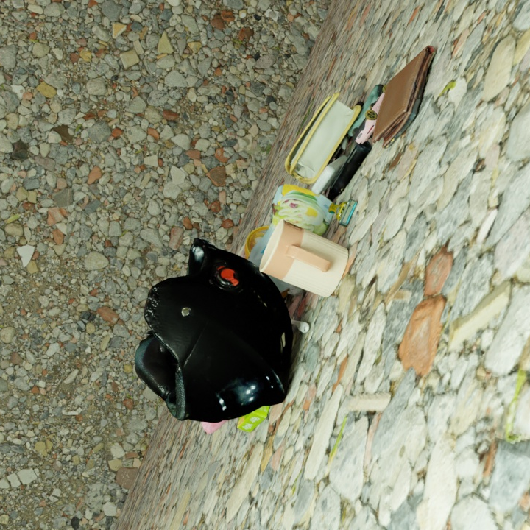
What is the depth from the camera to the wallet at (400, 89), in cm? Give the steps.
Edges: (432, 46), (373, 141)
Actual span parallel to the image plane: about 15.9 cm
Span in the image = sqrt((432 - 373)^2 + (141 - 46)^2) = 112 px
Focal length: about 680 px
Distance from the camera = focal length * actual span / span in the image = 680 * 15.9 / 112 = 96.5 cm
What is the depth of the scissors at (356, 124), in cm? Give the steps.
Edges: (377, 84), (335, 159)
Actual span parallel to the image plane: about 15.7 cm
Span in the image = sqrt((377 - 335)^2 + (159 - 84)^2) = 86 px
Distance from the camera = focal length * actual span / span in the image = 680 * 15.7 / 86 = 124.1 cm
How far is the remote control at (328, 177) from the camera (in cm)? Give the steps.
Edges: (343, 155), (315, 193)
Actual span parallel to the image plane: about 8.3 cm
Span in the image = sqrt((343 - 315)^2 + (193 - 155)^2) = 47 px
Distance from the camera = focal length * actual span / span in the image = 680 * 8.3 / 47 = 120.1 cm
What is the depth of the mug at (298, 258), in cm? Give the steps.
Edges: (266, 244), (343, 276)
Actual span parallel to the image plane: about 11.7 cm
Span in the image = sqrt((343 - 266)^2 + (276 - 244)^2) = 83 px
Distance from the camera = focal length * actual span / span in the image = 680 * 11.7 / 83 = 95.9 cm
